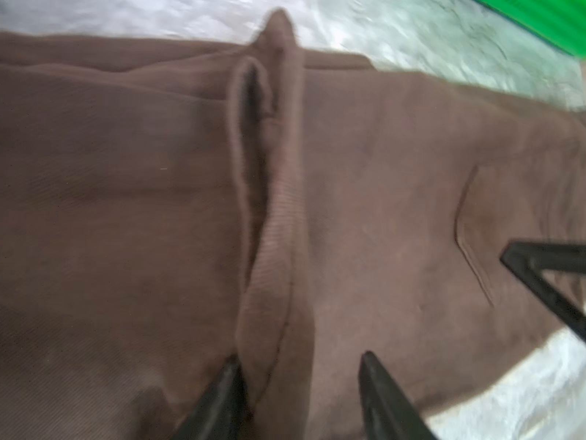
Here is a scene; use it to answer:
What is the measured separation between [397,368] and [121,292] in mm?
172

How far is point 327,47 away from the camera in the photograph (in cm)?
17.8

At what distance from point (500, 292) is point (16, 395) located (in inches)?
11.73

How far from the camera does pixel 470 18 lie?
237 mm

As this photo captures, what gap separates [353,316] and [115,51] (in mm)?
183

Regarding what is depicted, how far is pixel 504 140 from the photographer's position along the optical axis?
0.188 m

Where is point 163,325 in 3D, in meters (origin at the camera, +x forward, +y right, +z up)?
(0.119, -0.062, -0.047)

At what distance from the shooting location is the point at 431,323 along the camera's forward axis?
0.178 metres

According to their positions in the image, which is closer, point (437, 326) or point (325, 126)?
point (325, 126)

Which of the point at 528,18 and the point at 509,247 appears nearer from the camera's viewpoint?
the point at 509,247

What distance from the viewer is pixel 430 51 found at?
21.6 centimetres

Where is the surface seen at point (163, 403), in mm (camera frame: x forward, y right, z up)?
(119, -62, -83)

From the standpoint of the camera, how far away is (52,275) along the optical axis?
103 millimetres

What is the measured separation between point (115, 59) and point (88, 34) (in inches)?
1.34

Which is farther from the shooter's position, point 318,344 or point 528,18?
point 528,18

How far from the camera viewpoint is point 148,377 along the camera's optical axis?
11.8 cm

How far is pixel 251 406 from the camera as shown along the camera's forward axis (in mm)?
86
